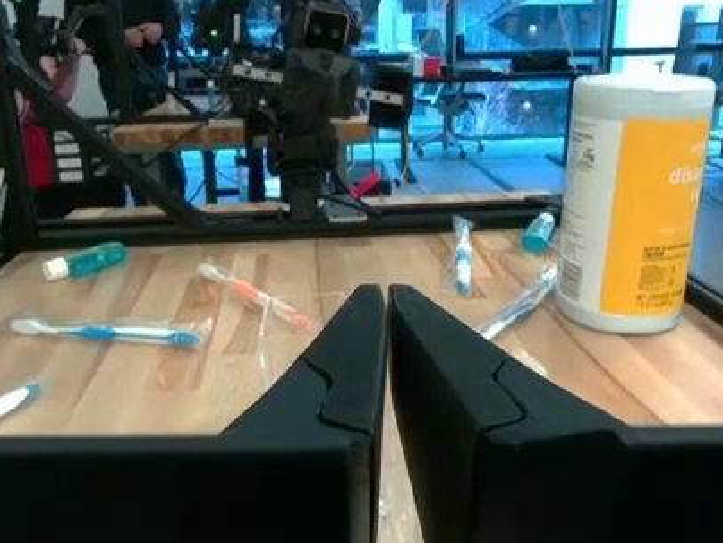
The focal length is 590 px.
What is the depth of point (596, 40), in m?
4.71
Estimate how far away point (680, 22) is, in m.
4.66
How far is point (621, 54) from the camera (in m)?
4.75
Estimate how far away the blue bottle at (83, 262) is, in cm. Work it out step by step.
Physical size ~ 9.2 cm
Endpoints: (44, 275), (126, 250)
Apparent size = sqrt((126 - 44)**2 + (275 - 250)**2) = 86 px
Distance from the camera = focal length * physical size / apparent size = 590 * 9.2 / 86 = 63.1 cm
